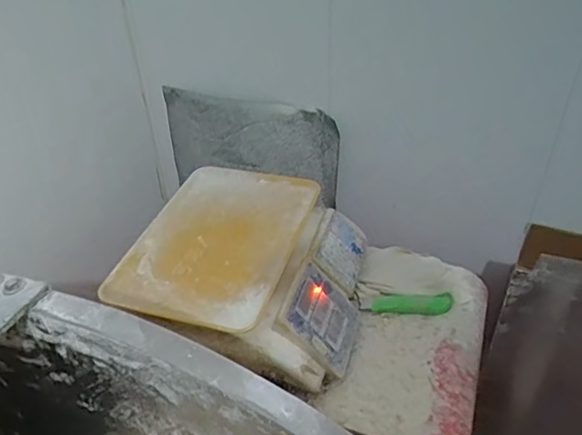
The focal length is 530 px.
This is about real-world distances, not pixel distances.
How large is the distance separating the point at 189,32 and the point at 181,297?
703mm

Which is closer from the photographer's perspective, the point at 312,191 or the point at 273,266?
the point at 273,266

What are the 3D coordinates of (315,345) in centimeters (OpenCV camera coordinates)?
(3.3, 17.3, 71.0)

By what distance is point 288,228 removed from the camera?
0.81 meters

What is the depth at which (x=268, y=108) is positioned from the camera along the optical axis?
103.7 centimetres

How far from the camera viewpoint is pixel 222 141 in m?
1.10

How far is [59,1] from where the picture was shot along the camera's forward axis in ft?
3.37

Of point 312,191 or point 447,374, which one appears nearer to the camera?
point 447,374

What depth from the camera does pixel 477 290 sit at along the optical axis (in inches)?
35.13

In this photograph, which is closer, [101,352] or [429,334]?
[101,352]

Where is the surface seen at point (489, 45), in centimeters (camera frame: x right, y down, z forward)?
(27.5, -23.9, 73.2)

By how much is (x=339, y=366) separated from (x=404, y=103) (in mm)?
558

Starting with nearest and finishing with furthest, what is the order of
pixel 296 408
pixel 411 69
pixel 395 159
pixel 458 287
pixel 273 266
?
pixel 296 408 → pixel 273 266 → pixel 458 287 → pixel 411 69 → pixel 395 159

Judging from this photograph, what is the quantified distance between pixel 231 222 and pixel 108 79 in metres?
0.51

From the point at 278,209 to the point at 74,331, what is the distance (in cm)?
43.4

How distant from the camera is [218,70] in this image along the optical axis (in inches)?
47.15

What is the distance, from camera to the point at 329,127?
1012mm

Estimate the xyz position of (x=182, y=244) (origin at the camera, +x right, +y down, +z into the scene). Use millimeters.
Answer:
(-164, 41, 799)

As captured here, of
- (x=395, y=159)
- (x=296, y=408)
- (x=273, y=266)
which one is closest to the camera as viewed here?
(x=296, y=408)

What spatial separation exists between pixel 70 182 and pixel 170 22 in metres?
0.42

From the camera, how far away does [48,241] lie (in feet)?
3.88

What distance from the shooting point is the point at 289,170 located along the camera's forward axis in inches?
43.07

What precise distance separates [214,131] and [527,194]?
24.27 inches
